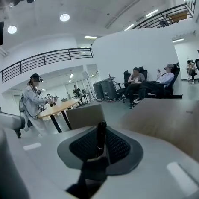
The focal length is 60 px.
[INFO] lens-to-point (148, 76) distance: 1.72m
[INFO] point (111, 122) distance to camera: 1.63m
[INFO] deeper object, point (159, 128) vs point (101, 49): point (101, 49)
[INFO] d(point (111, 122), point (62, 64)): 3.88m
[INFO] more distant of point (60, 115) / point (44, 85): point (44, 85)
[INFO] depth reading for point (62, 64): 3.18m
